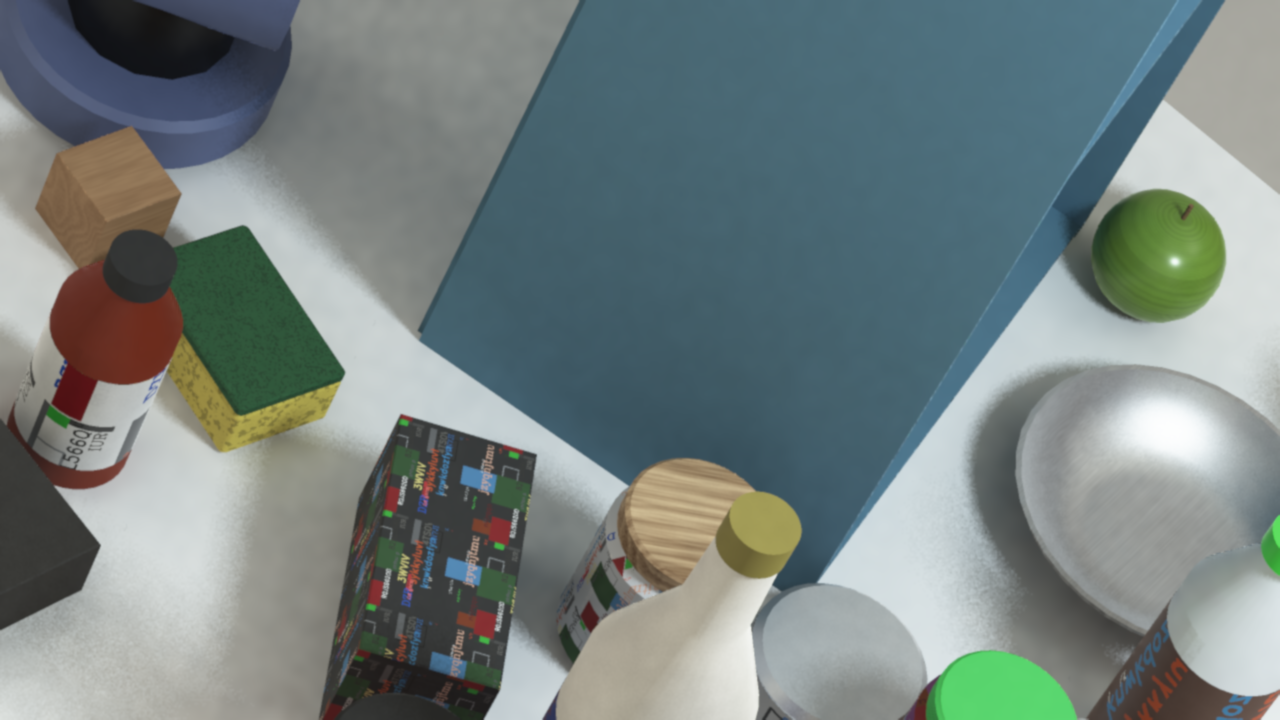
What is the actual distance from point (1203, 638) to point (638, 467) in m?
0.283

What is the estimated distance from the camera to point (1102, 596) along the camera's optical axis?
8.431 ft

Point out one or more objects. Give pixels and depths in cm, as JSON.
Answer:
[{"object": "bottle", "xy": [100, 363], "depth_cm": 235.1}, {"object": "box", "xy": [432, 571], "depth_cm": 237.3}]

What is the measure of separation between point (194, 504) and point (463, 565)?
138 millimetres

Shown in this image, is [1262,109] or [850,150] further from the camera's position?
[1262,109]

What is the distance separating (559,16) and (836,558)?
32.8 centimetres

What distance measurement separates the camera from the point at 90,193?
2.470 metres

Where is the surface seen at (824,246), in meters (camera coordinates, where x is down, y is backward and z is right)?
(-0.049, -2.368, 0.080)

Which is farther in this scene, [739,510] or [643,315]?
[643,315]

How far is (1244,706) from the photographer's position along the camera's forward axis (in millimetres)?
2426

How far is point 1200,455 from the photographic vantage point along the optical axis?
8.658ft

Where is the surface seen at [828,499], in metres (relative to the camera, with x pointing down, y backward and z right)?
(0.063, -2.465, 0.085)

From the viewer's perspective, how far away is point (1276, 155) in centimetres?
388.7

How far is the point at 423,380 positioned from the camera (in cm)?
252.4

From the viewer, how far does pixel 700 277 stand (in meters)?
2.418

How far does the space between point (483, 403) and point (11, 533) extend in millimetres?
271

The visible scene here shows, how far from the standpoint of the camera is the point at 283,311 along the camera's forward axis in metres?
2.474

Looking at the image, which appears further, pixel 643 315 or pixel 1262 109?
pixel 1262 109
